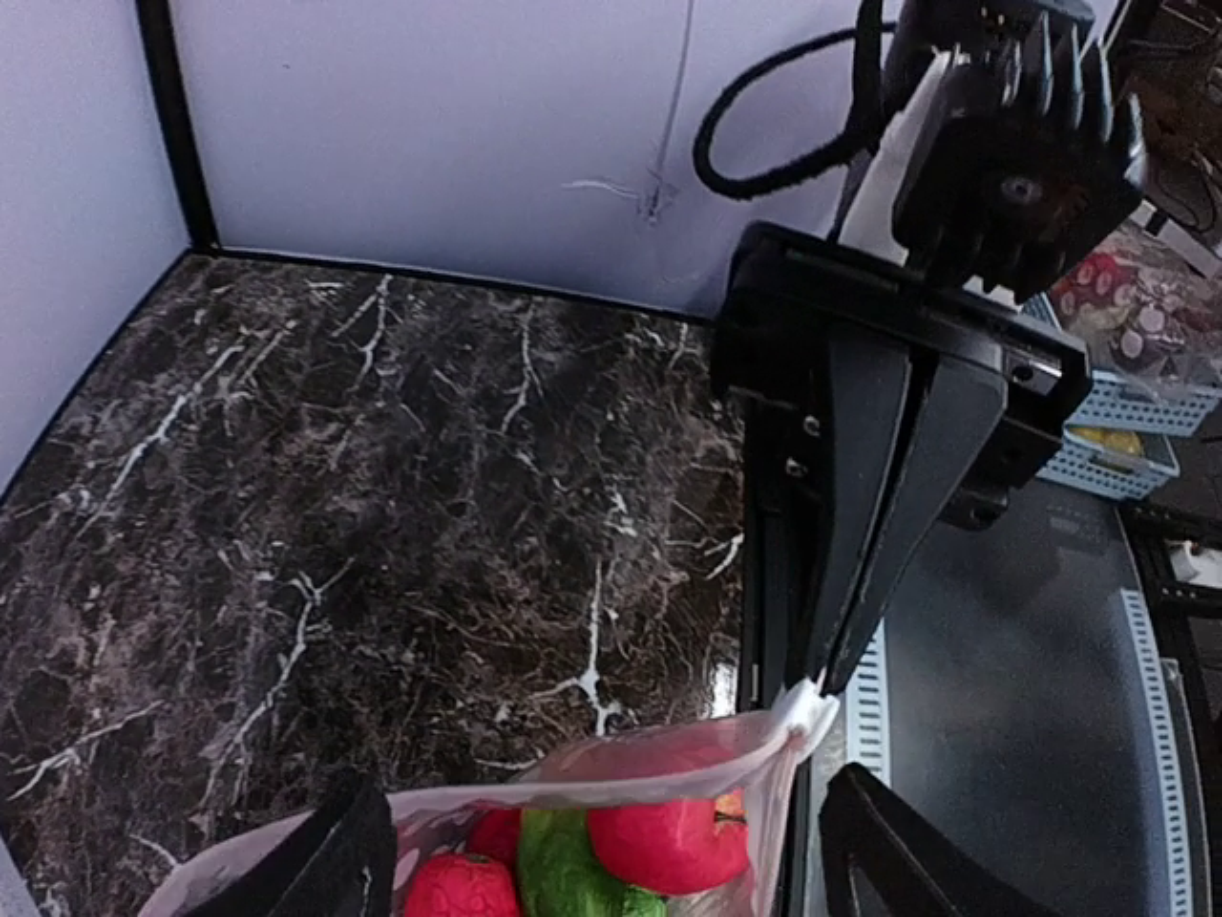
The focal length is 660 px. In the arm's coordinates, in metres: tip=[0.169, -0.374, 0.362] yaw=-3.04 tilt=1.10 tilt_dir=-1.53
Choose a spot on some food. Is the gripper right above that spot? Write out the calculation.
Food: pixel (562, 879)
Going straight down, the gripper lands at: (545, 876)
Offset right in the image ~ 0.008 m
Offset up in the image ~ -0.002 m
Image right, in the arm's axes = (cos(yaw), sin(yaw)) = (cos(-3.04), sin(-3.04)) = (-0.995, -0.101)
Image up, in the arm's axes = (-sin(yaw), cos(yaw)) = (0.101, -0.995)
Move = offset right * image right + offset up * image up = 0.008 * (-0.995, -0.101) + (-0.002) * (0.101, -0.995) = (-0.008, 0.001) m
New position = tip + move = (0.169, -0.374) + (-0.008, 0.001) = (0.161, -0.373) m
Length of the move = sqrt((-0.008)**2 + 0.001**2) = 0.008 m
Lined up (within 0.02 m)? 0.008 < 0.02, so yes
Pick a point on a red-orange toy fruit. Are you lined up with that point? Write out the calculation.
Red-orange toy fruit: pixel (455, 883)
Going straight down, the gripper lands at: (545, 876)
Offset right in the image ~ -0.044 m
Offset up in the image ~ -0.007 m
Image right, in the arm's axes = (cos(yaw), sin(yaw)) = (cos(-3.04), sin(-3.04)) = (-0.995, -0.101)
Image up, in the arm's axes = (-sin(yaw), cos(yaw)) = (0.101, -0.995)
Move = offset right * image right + offset up * image up = -0.044 * (-0.995, -0.101) + (-0.007) * (0.101, -0.995) = (0.043, 0.011) m
New position = tip + move = (0.169, -0.374) + (0.043, 0.011) = (0.212, -0.363) m
Length of the move = sqrt(0.043**2 + 0.011**2) = 0.044 m
Lined up (within 0.02 m)? 0.044 >= 0.02, so no
